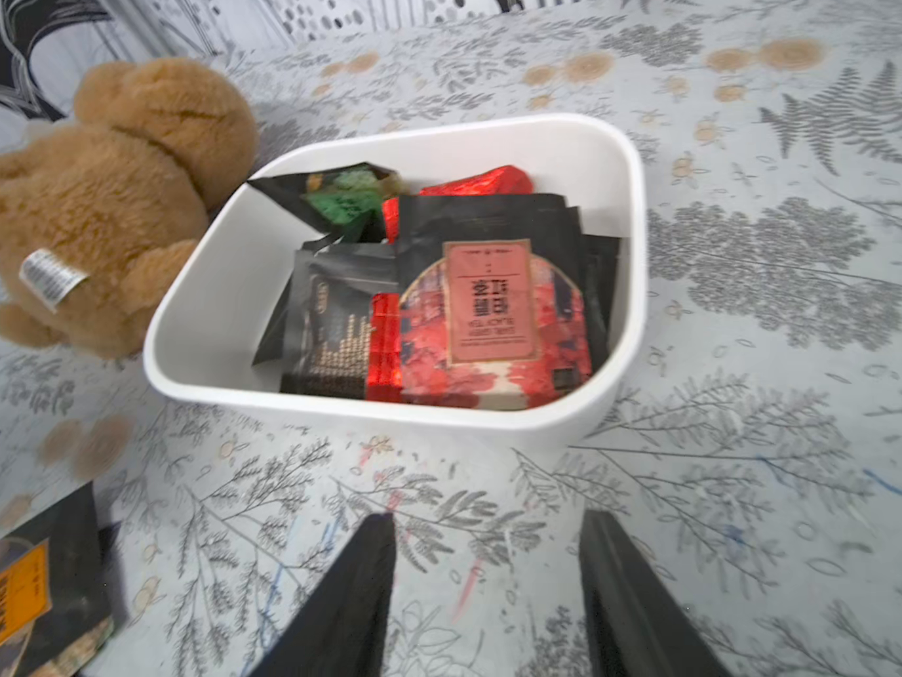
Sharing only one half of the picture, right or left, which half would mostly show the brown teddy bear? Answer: left
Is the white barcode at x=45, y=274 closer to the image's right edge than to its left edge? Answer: no
